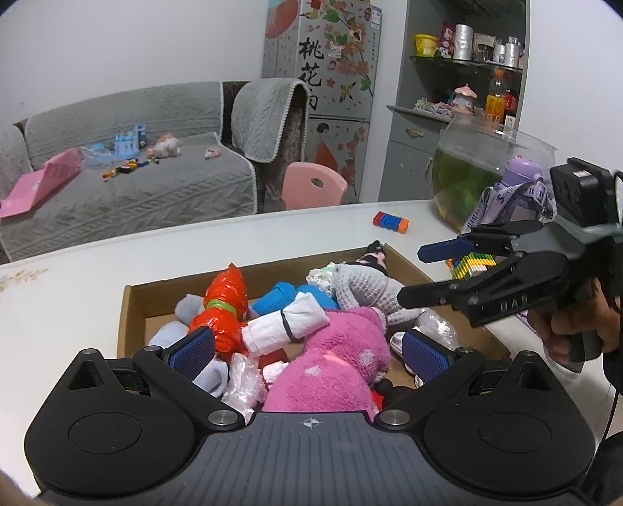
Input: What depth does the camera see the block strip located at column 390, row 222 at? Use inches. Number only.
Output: 21.5
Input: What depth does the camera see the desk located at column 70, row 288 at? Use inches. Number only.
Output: 12.0
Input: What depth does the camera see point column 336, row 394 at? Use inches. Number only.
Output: 6.7
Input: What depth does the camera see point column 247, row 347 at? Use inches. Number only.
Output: 8.5
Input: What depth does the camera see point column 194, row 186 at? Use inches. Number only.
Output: 39.5
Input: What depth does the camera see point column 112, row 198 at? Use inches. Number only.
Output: 33.9
